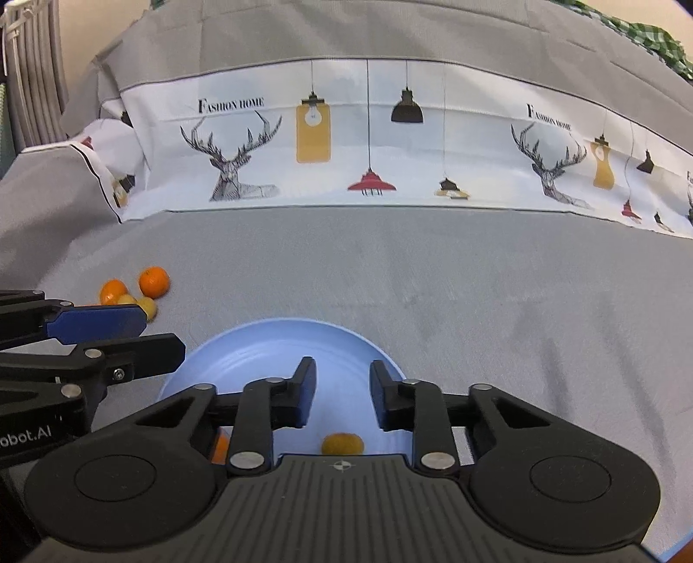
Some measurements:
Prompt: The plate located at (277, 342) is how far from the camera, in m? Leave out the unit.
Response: 0.279

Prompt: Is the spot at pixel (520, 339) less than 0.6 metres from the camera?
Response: Yes

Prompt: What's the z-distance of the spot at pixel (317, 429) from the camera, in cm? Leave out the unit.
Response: 22.6

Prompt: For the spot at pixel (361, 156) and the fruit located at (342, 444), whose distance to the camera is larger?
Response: spot at pixel (361, 156)

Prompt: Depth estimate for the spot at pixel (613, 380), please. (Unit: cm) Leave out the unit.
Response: 23.3

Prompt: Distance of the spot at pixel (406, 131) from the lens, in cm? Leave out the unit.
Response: 51.8

